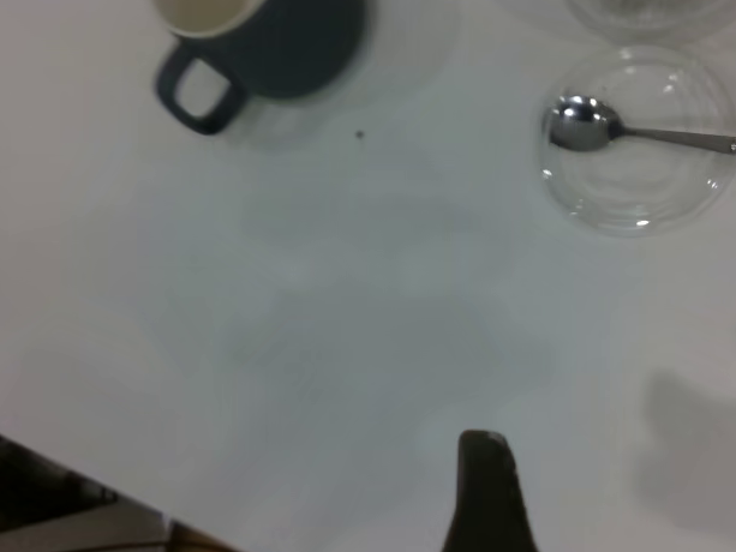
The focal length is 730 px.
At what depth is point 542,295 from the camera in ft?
1.137

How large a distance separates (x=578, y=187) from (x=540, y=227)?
0.081 ft

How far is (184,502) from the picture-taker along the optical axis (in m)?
0.421

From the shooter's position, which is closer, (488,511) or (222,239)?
(488,511)

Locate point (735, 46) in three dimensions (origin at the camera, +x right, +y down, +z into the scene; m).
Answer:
(0.161, -0.101, 0.325)

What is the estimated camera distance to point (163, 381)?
0.434 meters

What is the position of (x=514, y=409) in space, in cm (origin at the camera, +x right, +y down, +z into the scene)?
(6.9, 6.3, 34.6)

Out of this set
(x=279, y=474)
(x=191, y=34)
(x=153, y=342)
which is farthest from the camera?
(x=153, y=342)

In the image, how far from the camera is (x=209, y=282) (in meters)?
0.427

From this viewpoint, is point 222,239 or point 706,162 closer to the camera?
point 706,162

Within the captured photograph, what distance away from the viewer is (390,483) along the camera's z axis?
368 millimetres

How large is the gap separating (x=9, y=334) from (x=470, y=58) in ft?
1.145

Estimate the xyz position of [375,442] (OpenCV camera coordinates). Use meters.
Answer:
(0.004, 0.085, 0.373)

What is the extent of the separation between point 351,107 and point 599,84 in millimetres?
129

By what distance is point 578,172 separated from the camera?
1.132 ft

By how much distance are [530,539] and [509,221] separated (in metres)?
0.278

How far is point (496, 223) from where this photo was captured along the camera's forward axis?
359 mm

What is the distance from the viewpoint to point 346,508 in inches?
14.84

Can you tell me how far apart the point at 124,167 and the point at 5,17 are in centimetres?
16.8

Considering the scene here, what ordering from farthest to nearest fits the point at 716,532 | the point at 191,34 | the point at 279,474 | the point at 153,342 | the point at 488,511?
1. the point at 153,342
2. the point at 279,474
3. the point at 191,34
4. the point at 716,532
5. the point at 488,511

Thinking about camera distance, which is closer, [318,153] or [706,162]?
[706,162]

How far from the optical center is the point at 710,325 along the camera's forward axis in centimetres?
31.6

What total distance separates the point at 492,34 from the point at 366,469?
230 mm
